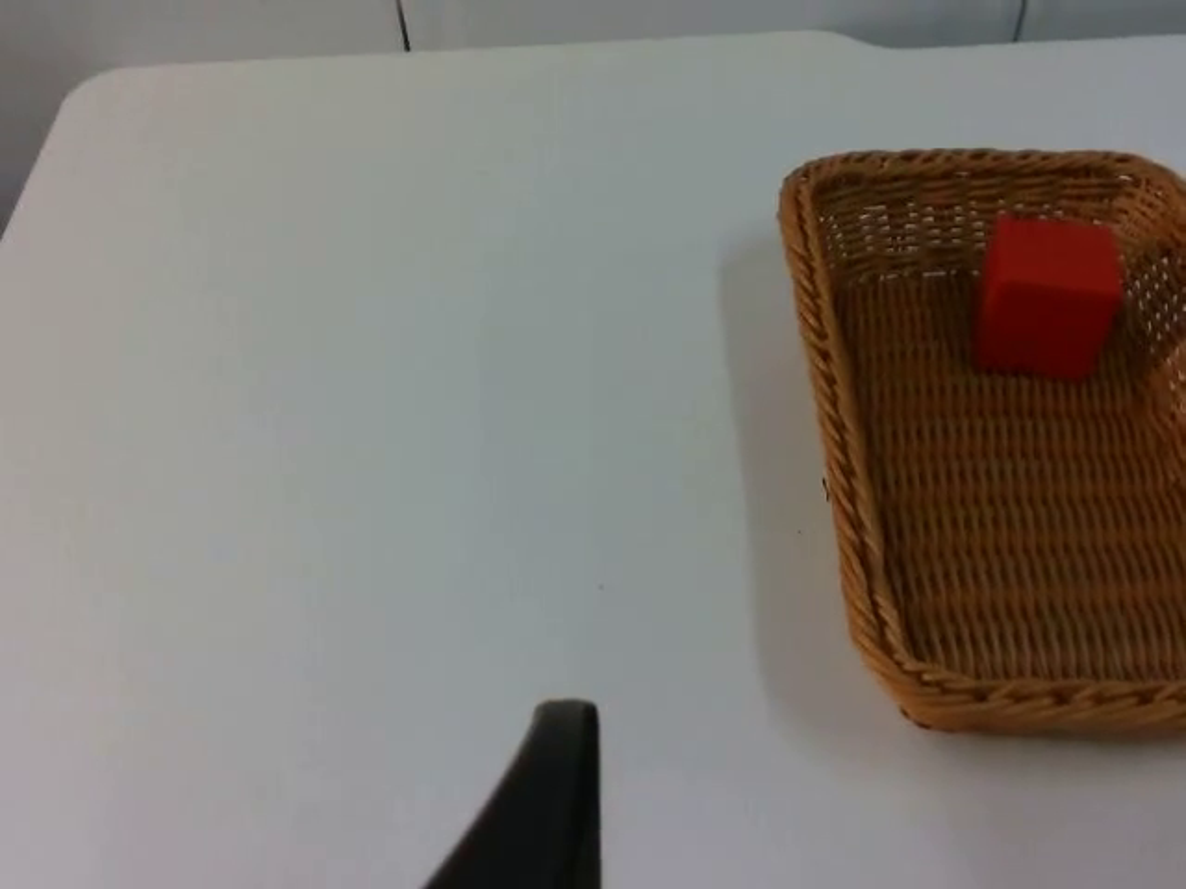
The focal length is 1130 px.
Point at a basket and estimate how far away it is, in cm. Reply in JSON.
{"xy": [1010, 508], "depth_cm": 46.5}
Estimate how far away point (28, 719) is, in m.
0.434
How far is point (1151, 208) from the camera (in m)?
0.530
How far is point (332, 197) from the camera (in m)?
0.638
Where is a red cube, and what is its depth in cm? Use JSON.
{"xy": [1051, 269], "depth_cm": 47.9}
